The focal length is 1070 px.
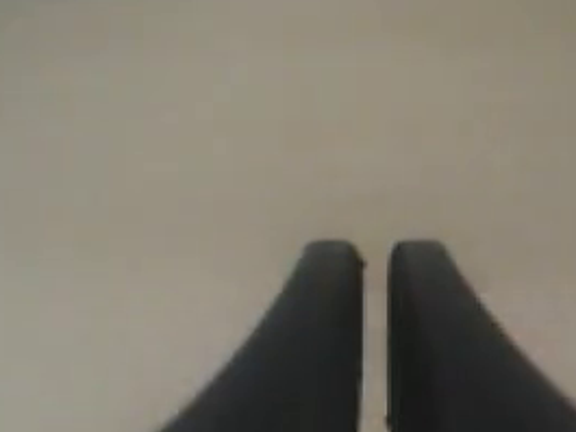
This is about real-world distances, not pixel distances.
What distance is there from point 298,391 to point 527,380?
17mm

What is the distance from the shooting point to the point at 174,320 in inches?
16.83

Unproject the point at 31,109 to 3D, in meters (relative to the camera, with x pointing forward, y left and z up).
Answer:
(0.589, 0.137, 0.058)

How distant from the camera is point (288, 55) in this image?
0.60m

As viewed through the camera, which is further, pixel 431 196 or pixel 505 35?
pixel 505 35

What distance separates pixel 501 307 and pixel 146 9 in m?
0.36

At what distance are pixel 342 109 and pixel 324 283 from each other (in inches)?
17.16

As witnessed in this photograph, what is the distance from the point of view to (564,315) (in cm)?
39.1

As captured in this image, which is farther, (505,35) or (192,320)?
(505,35)

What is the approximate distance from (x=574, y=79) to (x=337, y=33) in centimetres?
14.8

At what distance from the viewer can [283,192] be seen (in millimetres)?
486

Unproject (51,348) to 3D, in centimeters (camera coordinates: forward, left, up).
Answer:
(42.6, 8.9, -4.9)

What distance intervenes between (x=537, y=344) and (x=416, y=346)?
0.30 m

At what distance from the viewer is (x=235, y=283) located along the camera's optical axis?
43.8 cm

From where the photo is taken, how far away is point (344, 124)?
0.53 m

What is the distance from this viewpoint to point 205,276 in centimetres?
44.6

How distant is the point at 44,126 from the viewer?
0.57m

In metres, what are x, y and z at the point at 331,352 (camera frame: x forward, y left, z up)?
(0.091, -0.004, -0.011)

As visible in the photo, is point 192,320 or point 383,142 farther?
point 383,142

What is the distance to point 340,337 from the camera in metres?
0.09

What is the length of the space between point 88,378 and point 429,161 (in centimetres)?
17.8
